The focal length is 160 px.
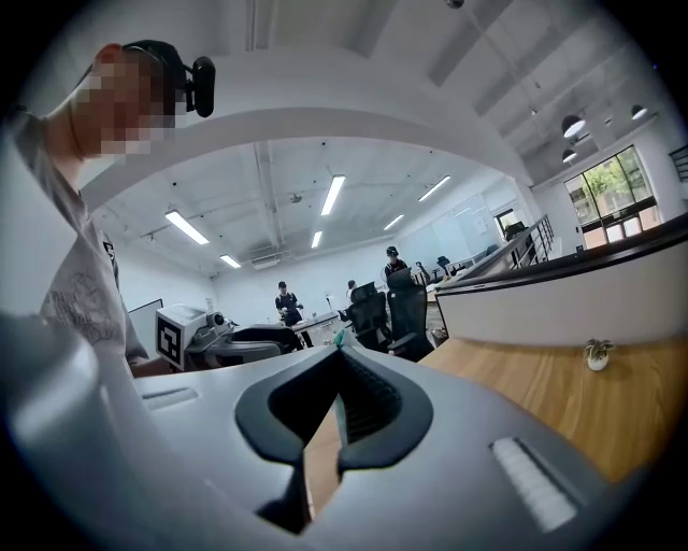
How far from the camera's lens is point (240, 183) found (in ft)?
8.066

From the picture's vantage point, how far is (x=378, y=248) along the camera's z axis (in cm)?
639.3

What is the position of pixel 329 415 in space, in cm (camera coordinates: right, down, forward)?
(-5.2, 54.0, 48.4)

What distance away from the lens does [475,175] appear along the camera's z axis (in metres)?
3.600

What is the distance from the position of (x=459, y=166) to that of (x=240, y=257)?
25.843 ft

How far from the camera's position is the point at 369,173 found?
3.741 m

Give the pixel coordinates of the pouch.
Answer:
(339, 338)

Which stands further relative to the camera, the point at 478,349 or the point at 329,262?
the point at 329,262

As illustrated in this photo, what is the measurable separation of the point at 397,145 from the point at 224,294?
6778mm

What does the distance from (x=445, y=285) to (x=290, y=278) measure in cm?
528.4

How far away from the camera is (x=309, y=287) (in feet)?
18.224

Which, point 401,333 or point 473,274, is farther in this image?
point 401,333

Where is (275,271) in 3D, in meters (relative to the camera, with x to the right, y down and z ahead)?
(-2.390, 0.040, 5.474)

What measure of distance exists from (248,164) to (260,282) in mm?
4077

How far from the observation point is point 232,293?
501.7 cm

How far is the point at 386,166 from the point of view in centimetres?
364.1

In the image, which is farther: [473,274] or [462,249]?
[462,249]

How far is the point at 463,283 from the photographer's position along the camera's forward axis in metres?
0.690
